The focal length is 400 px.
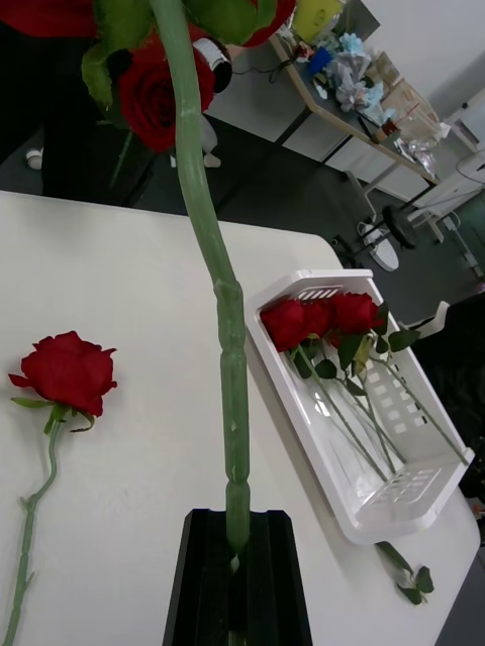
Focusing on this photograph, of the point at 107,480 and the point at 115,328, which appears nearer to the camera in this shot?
the point at 107,480

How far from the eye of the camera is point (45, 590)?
31.1 centimetres

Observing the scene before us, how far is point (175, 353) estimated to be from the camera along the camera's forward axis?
511mm

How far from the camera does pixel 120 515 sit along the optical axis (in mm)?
374

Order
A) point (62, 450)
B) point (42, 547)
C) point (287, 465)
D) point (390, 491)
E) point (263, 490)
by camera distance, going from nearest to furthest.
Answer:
1. point (42, 547)
2. point (62, 450)
3. point (263, 490)
4. point (287, 465)
5. point (390, 491)

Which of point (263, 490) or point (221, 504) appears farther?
point (263, 490)

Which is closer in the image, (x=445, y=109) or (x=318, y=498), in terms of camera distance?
(x=318, y=498)

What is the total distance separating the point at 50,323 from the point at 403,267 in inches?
144.94

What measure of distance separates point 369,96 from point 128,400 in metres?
2.145

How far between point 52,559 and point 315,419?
39.9 cm

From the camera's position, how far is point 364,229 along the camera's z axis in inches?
130.77

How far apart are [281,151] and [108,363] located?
3.058 metres

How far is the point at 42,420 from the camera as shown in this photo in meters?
0.370

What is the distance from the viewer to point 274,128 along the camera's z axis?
2.877 m

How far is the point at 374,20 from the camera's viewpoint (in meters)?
2.053

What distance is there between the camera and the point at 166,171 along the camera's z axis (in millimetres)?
1989

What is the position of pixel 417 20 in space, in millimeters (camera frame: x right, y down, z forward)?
(1069, -1827, 2357)

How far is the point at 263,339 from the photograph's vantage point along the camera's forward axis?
578 millimetres

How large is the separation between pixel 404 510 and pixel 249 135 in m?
2.807

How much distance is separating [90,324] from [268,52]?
7.952 ft

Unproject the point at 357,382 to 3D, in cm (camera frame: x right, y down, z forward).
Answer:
(21.9, 11.0, 74.2)

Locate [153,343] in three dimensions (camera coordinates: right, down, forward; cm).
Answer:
(-10.8, 2.5, 49.5)

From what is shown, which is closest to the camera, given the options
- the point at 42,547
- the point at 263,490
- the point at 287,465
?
the point at 42,547
